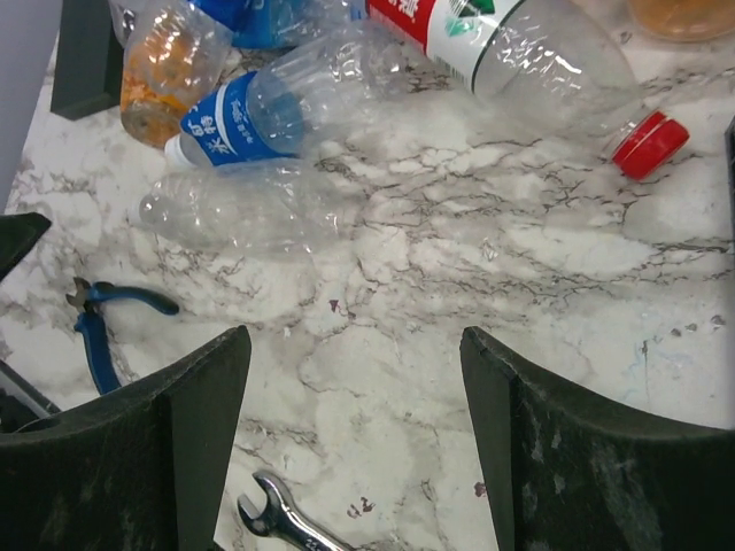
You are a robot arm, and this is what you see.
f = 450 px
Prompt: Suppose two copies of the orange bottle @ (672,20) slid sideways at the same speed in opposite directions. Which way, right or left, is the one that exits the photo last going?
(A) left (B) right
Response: (A) left

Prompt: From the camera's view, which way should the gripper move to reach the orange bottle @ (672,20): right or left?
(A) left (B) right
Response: (B) right

